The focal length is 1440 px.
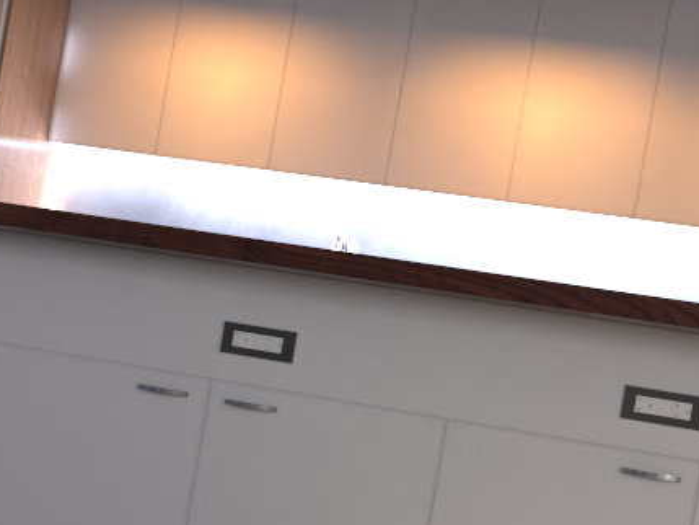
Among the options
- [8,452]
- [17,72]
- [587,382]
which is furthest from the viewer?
[17,72]

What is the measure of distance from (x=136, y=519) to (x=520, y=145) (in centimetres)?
305

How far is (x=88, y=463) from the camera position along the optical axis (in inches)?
123

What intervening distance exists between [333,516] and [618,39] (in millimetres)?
3225

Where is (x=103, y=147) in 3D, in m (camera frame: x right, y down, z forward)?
(-1.03, -0.48, 6.05)

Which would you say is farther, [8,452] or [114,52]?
[114,52]

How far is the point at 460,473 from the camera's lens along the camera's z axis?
9.82ft

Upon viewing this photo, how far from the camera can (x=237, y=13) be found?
602cm

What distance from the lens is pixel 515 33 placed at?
19.1 ft

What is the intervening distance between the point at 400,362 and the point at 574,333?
363mm

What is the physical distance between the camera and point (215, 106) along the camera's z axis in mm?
5988

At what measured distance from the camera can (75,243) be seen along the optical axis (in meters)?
3.20

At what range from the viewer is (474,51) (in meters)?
5.83

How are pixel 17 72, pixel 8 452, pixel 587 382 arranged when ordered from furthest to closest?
1. pixel 17 72
2. pixel 8 452
3. pixel 587 382

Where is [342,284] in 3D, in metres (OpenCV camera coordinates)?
(-0.02, 0.05, 3.09)

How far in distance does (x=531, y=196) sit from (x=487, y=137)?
291 mm

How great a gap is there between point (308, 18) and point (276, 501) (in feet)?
10.7

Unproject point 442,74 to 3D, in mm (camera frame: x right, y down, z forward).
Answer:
(360, -738, 5841)

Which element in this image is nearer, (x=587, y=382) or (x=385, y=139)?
(x=587, y=382)

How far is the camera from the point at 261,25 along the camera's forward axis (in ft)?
19.7

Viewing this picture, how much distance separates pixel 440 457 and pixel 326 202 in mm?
3173

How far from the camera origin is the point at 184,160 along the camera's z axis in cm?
601
